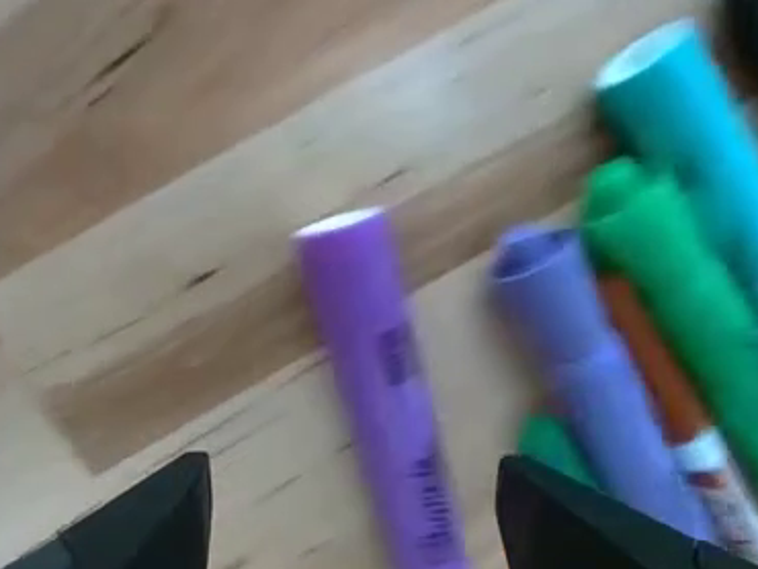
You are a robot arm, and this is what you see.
Operator: If this photo were flipped top-to-bottom, would the orange marker seen at (695, 439) appear to the right or left of the purple marker seen at (345, 244)?
Robot: right
Operator: If the screen darkens row by row starting at the top, which of the purple marker seen at (345, 244) or the orange marker seen at (695, 439) goes dark first?
Robot: the purple marker
Operator: Which way does the purple marker seen at (345, 244) slide in the picture if it's pulled away from the orange marker seen at (695, 439), right or left?
Robot: left
